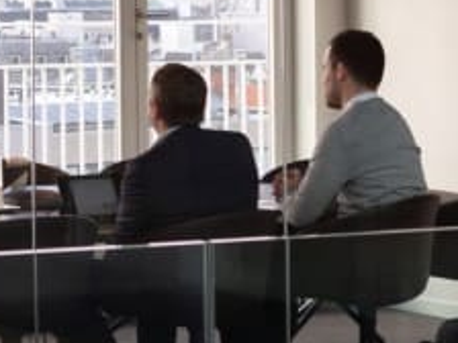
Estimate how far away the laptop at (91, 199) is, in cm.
673.4
